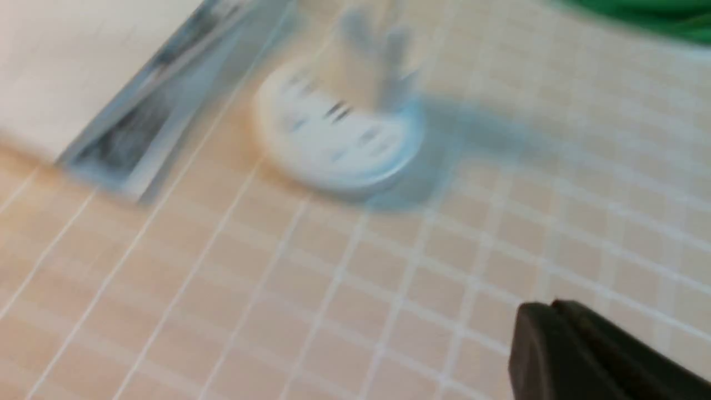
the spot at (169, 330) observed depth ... 34.5 cm
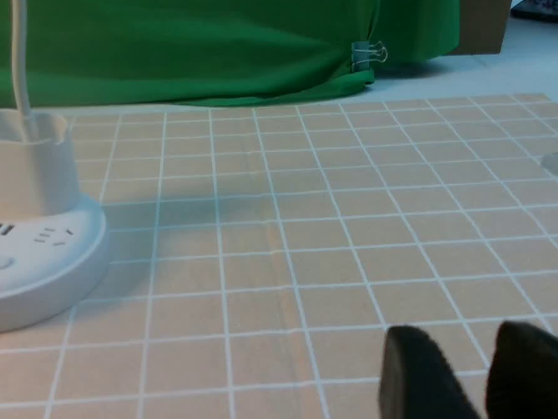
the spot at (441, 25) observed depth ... 65.7 cm
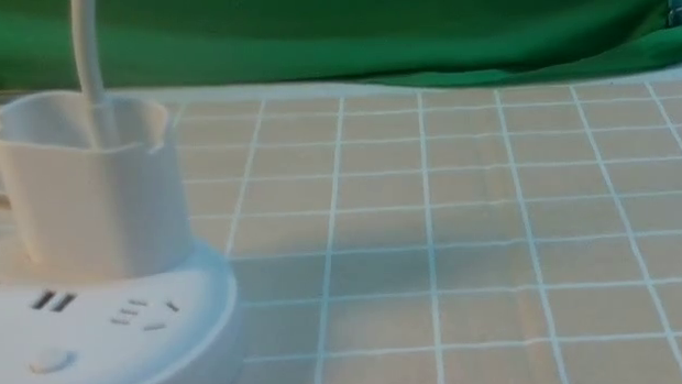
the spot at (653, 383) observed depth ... 36.9 cm
